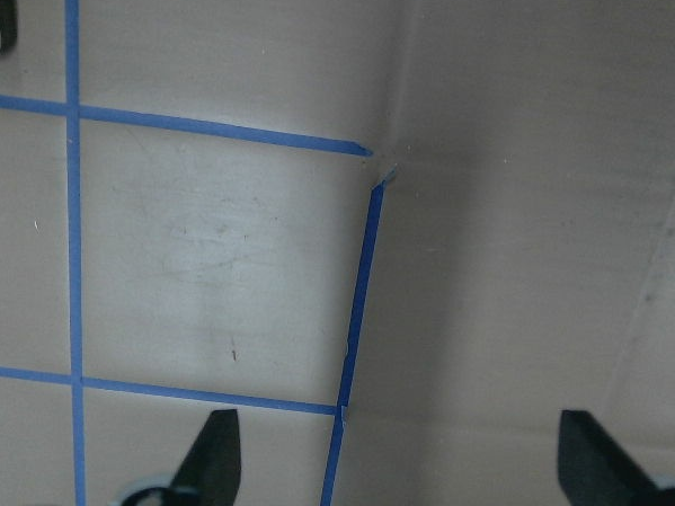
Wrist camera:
Euclidean point x=630, y=229–point x=91, y=373 (centimetres): 48.4
extra camera distance point x=91, y=373 compared to point x=366, y=21 (centimetres): 8.6
viewer distance to point x=497, y=6 (centimetres): 38.4
point x=351, y=12 camera distance (centimetres): 38.5
point x=630, y=229 depth (centimetres): 42.9
depth at point x=234, y=158 (centimetres): 41.7
